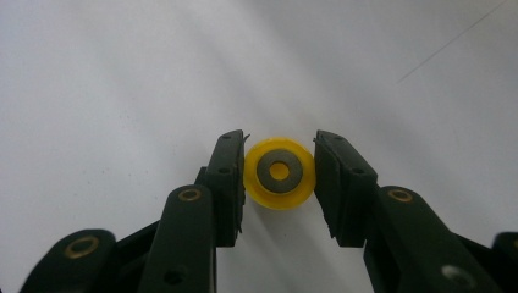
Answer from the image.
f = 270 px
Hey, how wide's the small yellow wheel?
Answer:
The real-world width of the small yellow wheel is close to 2.3 cm.
